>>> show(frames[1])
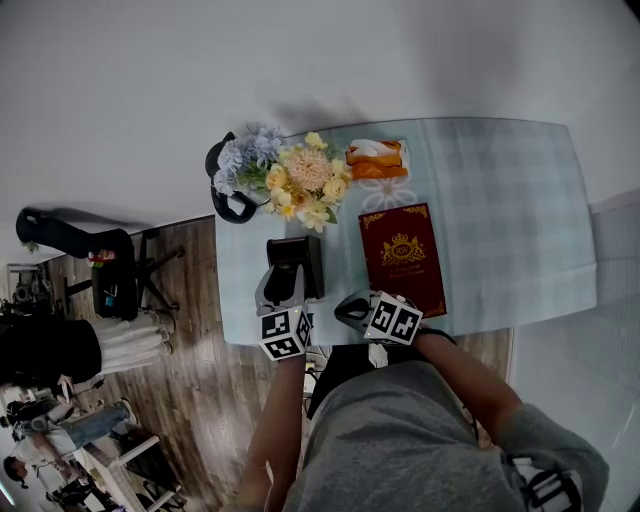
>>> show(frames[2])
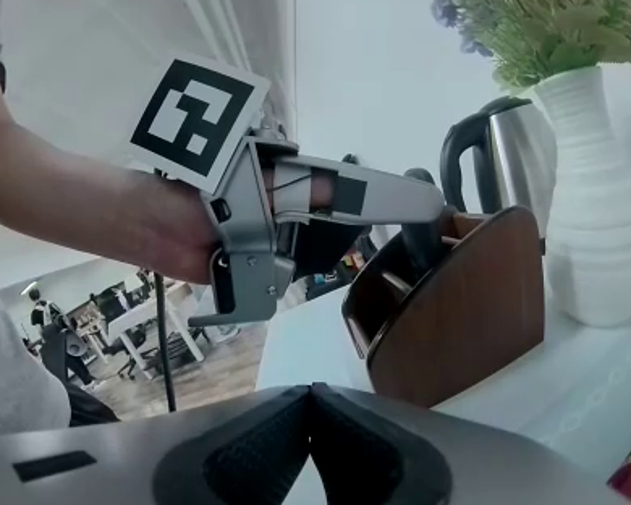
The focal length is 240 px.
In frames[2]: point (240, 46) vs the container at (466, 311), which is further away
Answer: Point (240, 46).
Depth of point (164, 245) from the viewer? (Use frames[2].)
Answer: 5.2 inches.
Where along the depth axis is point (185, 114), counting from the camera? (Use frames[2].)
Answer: 4.1 inches.
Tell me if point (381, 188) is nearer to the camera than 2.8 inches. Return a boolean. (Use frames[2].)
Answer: False
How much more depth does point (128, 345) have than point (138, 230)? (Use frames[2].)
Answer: 79.8 inches.
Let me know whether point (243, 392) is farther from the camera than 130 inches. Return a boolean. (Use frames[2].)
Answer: False
